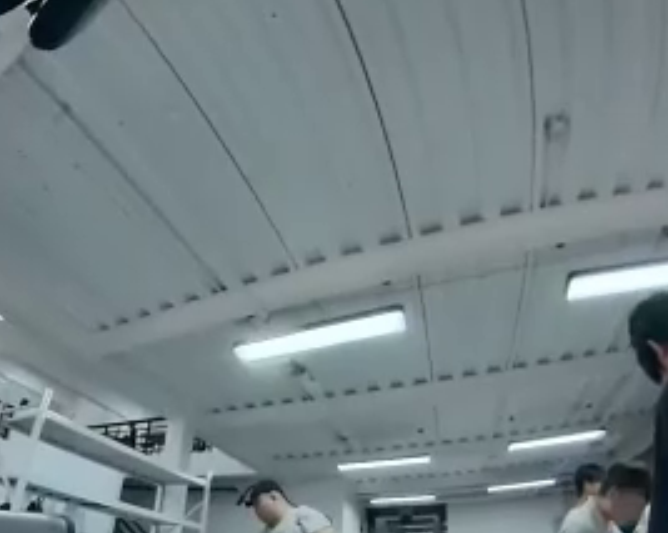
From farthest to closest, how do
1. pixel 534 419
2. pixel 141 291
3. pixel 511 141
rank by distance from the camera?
pixel 534 419 → pixel 141 291 → pixel 511 141

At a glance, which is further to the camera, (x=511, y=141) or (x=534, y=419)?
(x=534, y=419)

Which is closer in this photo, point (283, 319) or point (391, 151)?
point (391, 151)

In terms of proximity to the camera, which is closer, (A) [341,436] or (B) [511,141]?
(B) [511,141]

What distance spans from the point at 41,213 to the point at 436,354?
3.468 meters

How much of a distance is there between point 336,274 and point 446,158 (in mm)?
941

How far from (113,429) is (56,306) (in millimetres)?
4531

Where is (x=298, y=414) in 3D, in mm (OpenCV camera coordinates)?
(-358, 1720, 4264)

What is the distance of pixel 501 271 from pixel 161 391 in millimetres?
3582

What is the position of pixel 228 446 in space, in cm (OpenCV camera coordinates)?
(-149.5, 268.6, 510.0)

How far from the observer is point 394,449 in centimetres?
530.5

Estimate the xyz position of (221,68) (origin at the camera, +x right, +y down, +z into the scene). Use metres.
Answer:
(-0.457, -0.926, 1.689)

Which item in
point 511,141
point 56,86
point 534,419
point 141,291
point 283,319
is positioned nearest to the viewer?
point 56,86

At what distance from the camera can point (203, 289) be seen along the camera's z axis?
2.739m

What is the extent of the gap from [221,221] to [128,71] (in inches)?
39.65

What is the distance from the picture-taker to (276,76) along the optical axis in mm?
1759

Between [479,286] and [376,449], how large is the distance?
3.460 m

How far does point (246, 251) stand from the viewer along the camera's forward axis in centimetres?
252.3

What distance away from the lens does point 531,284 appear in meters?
2.946

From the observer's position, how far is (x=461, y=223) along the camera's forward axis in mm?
2504

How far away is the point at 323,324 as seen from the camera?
255.5 cm

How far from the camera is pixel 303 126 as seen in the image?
195.6cm

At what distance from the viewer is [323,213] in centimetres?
237.2
